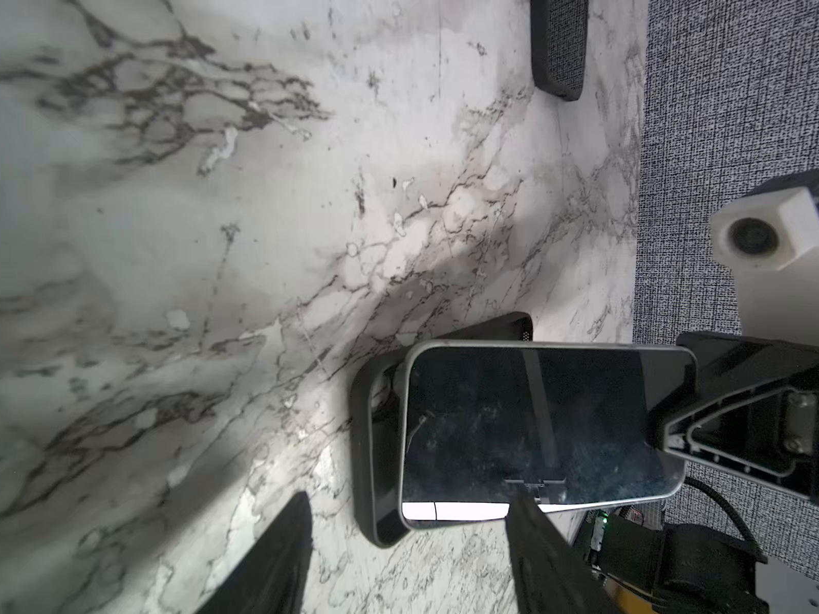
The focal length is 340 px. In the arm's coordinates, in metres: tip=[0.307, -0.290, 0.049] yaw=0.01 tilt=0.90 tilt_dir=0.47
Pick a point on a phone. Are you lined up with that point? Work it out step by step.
Phone: pixel (540, 425)
Going straight down, the gripper lands at: (315, 460)
Error right in the picture ~ 0.078 m
Error up in the picture ~ 0.000 m
Picture right, in the arm's axes = (cos(yaw), sin(yaw)) = (cos(0.01), sin(0.01)) = (1.000, 0.010)
Picture up, in the arm's axes = (-sin(yaw), cos(yaw)) = (-0.010, 1.000)
Move = error right * picture right + error up * picture up = 0.078 * (1.000, 0.010) + 0.000 * (-0.010, 1.000) = (0.078, 0.001) m
Goal = tip + move = (0.307, -0.290) + (0.078, 0.001) = (0.385, -0.289) m
Distance to move = sqrt(0.078**2 + 0.001**2) = 0.078 m
Lined up (within 0.02 m)? 0.078 >= 0.02, so no
